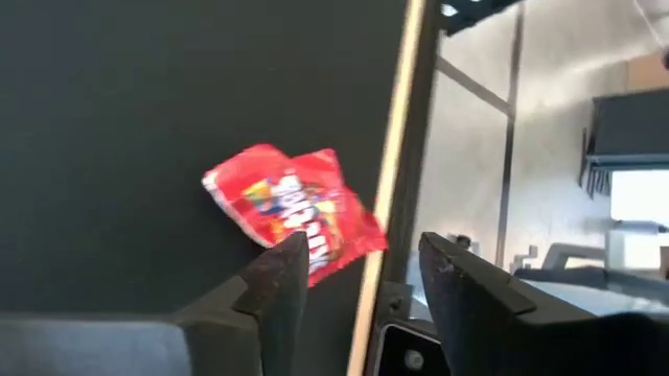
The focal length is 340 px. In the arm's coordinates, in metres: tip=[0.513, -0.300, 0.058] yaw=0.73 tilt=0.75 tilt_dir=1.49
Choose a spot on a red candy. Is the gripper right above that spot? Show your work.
Red candy: pixel (282, 194)
Spot straight below the gripper: (312, 247)
Error right in the picture ≈ -0.013 m
Error up in the picture ≈ 0.021 m
Picture right, in the arm's axes = (cos(yaw), sin(yaw)) = (cos(0.73), sin(0.73)) = (0.745, 0.667)
Picture up, in the arm's axes = (-sin(yaw), cos(yaw)) = (-0.667, 0.745)
Move = error right · picture right + error up · picture up = -0.013 · (0.745, 0.667) + 0.021 · (-0.667, 0.745) = (-0.024, 0.007) m
Goal = tip + move = (0.513, -0.300) + (-0.024, 0.007) = (0.489, -0.293) m
Distance to move = √((-0.024)² + 0.007²) = 0.025 m
Lined up (within 0.02 m)? 0.025 ≥ 0.02, so no
